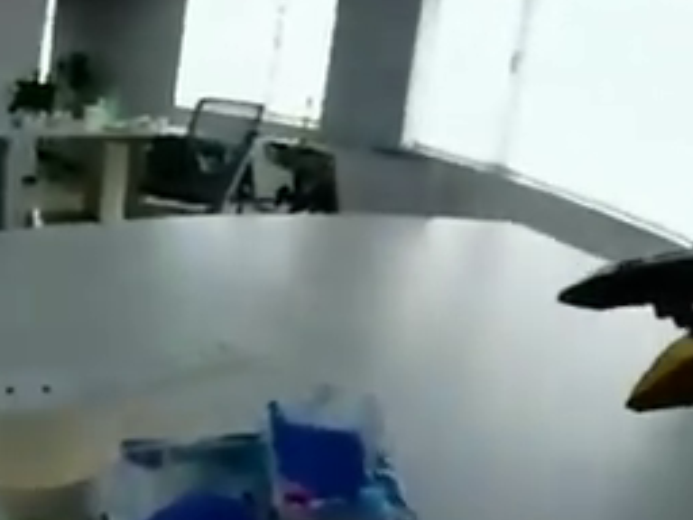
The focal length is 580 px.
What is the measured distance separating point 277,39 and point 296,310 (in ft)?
11.346

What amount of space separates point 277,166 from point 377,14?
3.516 feet

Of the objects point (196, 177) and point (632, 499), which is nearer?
point (632, 499)

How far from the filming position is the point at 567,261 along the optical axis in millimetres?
1402

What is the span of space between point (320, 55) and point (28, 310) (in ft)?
10.626

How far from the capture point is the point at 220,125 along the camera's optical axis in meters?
3.226

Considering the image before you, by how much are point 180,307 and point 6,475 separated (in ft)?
1.441

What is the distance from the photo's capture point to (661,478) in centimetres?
49.0

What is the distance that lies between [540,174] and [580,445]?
2224mm

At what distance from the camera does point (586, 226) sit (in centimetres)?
238.3

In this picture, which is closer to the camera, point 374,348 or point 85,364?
point 85,364

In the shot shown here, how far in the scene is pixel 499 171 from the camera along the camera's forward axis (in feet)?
8.847

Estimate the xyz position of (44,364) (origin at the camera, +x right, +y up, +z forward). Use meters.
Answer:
(-0.291, -0.094, 0.496)

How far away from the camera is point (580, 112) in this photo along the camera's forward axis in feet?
7.835

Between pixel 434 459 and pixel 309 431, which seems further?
pixel 434 459

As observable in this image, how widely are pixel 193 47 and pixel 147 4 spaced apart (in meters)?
0.841

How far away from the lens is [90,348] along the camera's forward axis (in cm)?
54.1

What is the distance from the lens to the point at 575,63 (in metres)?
2.380

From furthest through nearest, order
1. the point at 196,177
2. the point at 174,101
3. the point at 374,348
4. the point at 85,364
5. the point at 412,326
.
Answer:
the point at 174,101 > the point at 196,177 > the point at 412,326 > the point at 374,348 > the point at 85,364

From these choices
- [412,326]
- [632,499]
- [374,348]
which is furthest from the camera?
[412,326]

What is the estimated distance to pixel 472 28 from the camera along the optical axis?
9.060 feet

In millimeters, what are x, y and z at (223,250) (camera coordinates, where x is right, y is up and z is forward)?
(-204, 18, 945)

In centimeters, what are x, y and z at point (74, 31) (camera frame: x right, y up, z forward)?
(-281.9, 262.9, 545.1)
